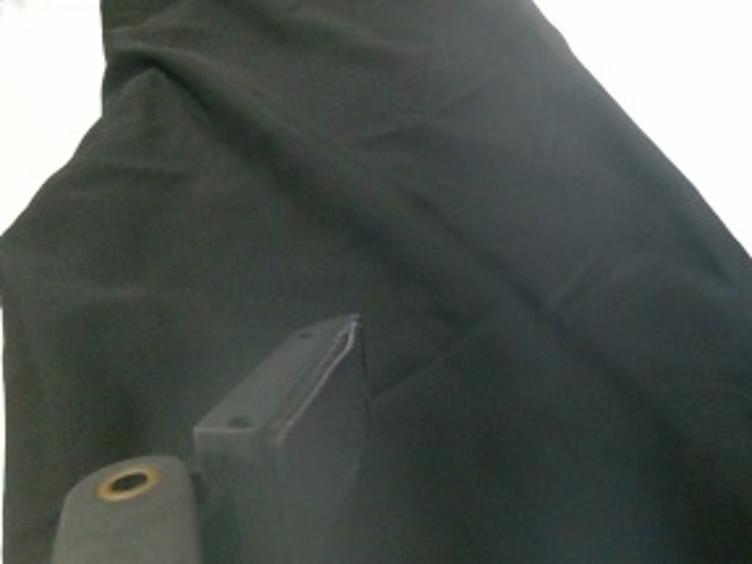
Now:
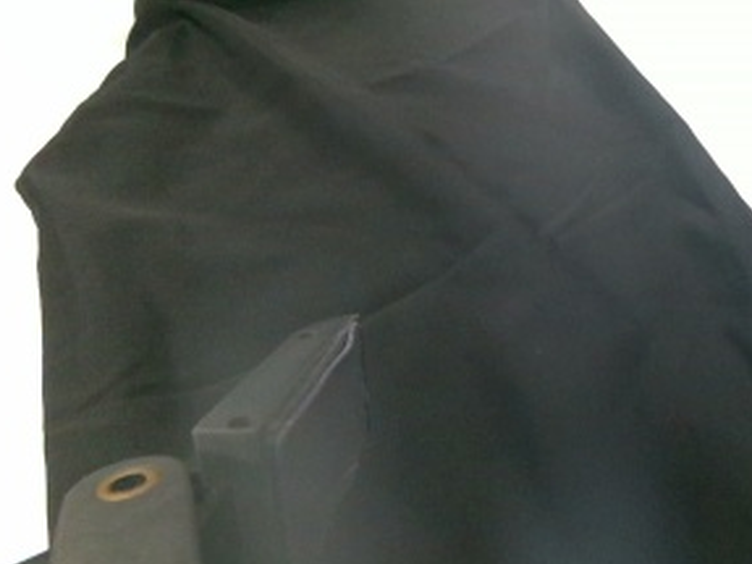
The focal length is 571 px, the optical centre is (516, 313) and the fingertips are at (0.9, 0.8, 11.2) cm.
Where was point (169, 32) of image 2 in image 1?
[141, 86]
